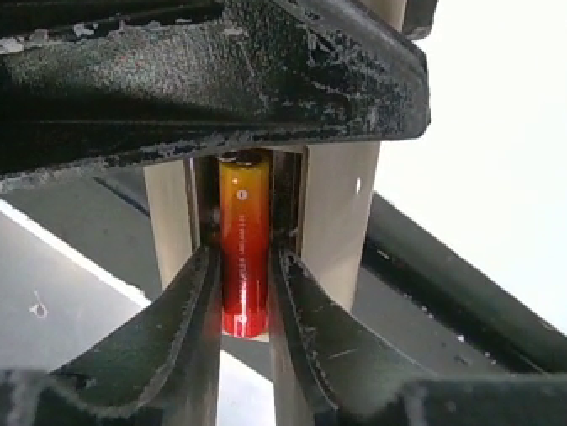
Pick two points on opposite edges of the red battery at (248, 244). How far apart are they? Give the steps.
Actual span ≈ 1.0 cm
Opposite edges: (221, 244), (268, 244)
Span in the image = 268 − 221 = 47 px
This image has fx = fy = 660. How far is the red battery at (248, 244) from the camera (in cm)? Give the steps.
Depth = focal length × actual span / span in the image = 660 × 1.0 / 47 = 14.0 cm
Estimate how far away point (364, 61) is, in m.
0.098
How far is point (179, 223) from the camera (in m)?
0.144
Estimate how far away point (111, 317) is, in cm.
46.0
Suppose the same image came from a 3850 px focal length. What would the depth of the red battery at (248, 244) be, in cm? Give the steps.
Depth = focal length × actual span / span in the image = 3850 × 1.0 / 47 = 81.9 cm
